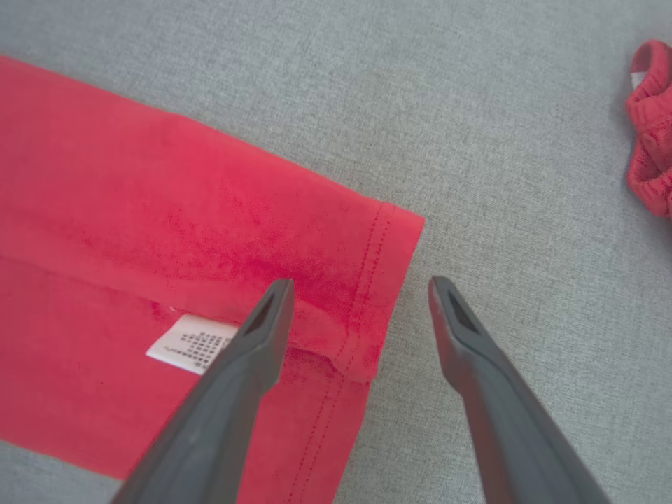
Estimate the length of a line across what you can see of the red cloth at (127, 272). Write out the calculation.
Actual span ~ 15.3 cm
Edges: (65, 460), (180, 116)
Apparent span = sqrt((180 - 65)**2 + (460 - 116)**2) = 363 px
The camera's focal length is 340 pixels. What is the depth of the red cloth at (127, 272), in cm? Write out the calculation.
Depth = focal length * actual span / apparent span = 340 * 15.3 / 363 = 14.3 cm
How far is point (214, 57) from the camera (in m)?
0.16
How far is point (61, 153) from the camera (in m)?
0.14
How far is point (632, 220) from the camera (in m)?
0.19
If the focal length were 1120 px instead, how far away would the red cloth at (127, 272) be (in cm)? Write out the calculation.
Depth = focal length * actual span / apparent span = 1120 * 15.3 / 363 = 47.2 cm
